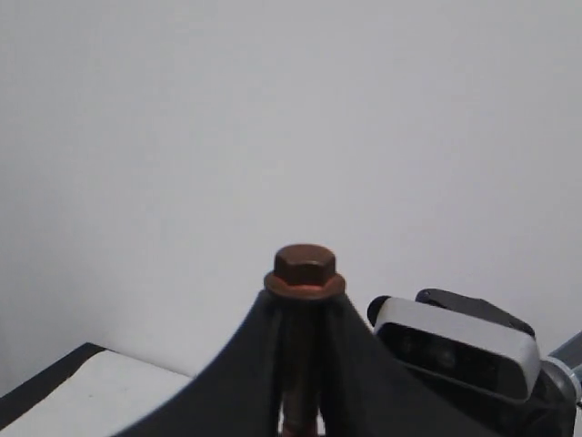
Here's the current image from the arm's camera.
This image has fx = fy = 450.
Please give distance of the surface at (x=402, y=182) from the surface at (x=437, y=238).
a. 92 mm
b. 164 mm

a.

Tell me which of the surface at (x=457, y=400) and the surface at (x=311, y=255) is more distant from the lens.
a. the surface at (x=457, y=400)
b. the surface at (x=311, y=255)

a.

I'm trying to tell which is farther from the camera, the surface at (x=16, y=360) or the copper bolt seen at (x=305, y=268).
a. the copper bolt seen at (x=305, y=268)
b. the surface at (x=16, y=360)

b.

depth from camera for the surface at (x=437, y=238)
a. 371 mm
b. 613 mm

b.

